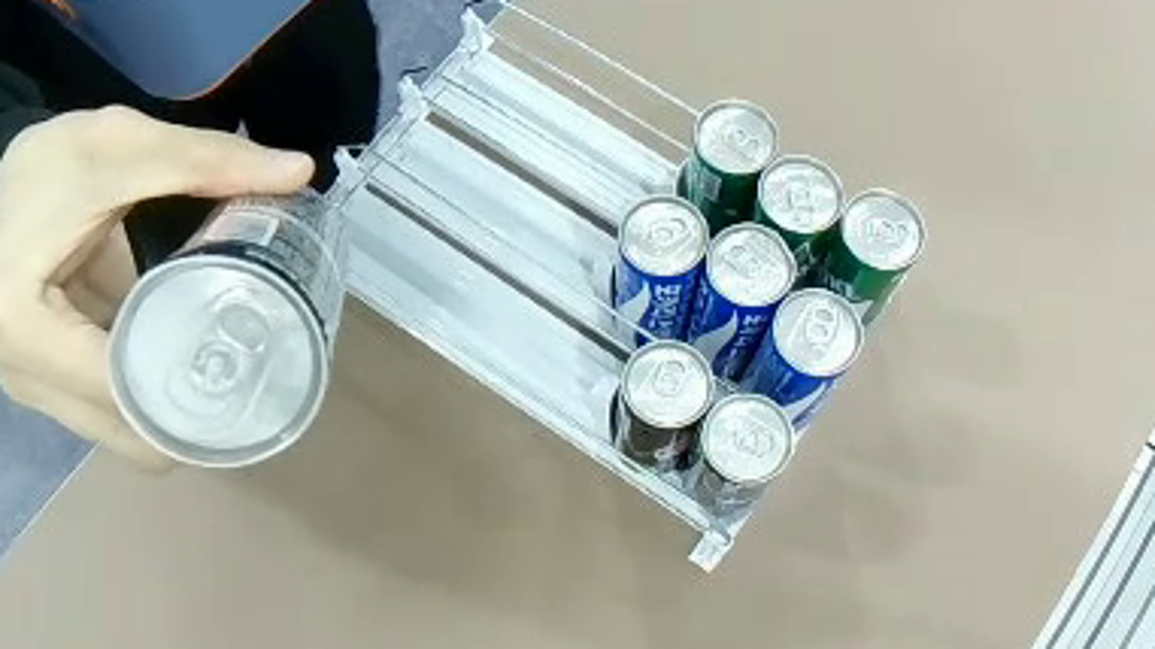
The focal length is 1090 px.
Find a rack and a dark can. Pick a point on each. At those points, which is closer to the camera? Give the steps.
Rack: pixel (489, 198), depth ≈ 78.0 cm
Dark can: pixel (665, 389), depth ≈ 60.2 cm
Comparison: 60.2 < 78.0
Closer: dark can
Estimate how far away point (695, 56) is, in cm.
81.6
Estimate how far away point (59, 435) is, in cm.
168.4
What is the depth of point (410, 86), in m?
0.793
